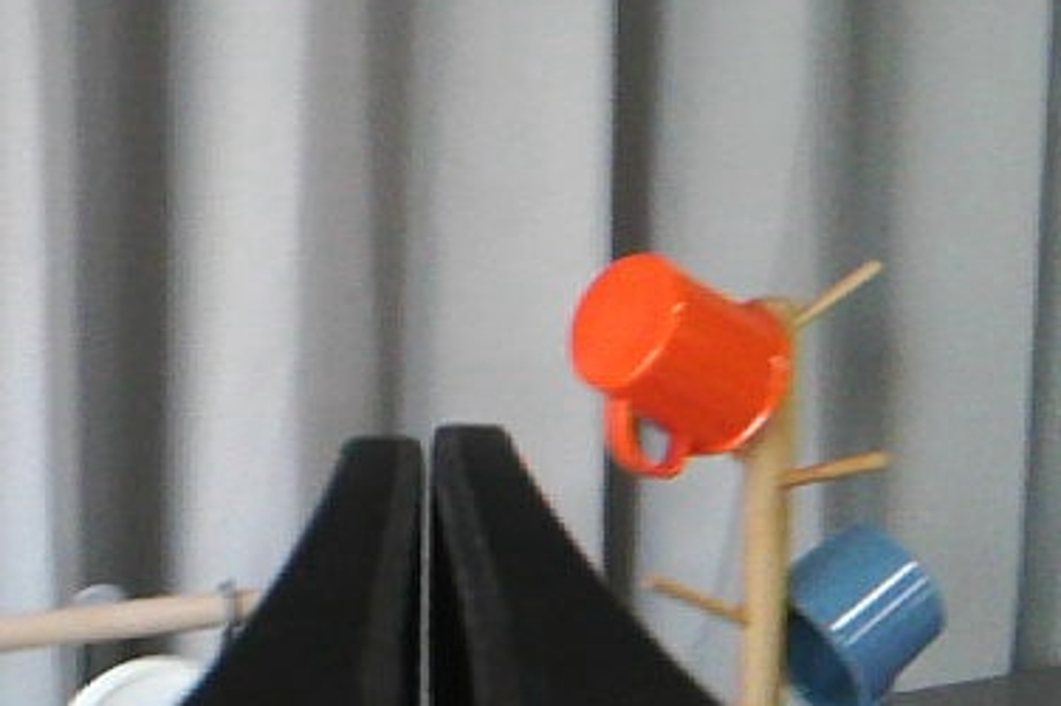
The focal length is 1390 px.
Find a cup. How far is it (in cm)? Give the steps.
Pixel: (692, 362)
Edges: (573, 328), (764, 421)
Apparent size = √((764 - 573)² + (421 - 328)²) = 212 px
True size ≈ 9.0 cm
Depth = focal length × true size / apparent size = 1390 × 9.0 / 212 = 59.0 cm
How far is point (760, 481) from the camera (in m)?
0.639
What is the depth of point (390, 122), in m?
0.749
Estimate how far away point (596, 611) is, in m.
0.084
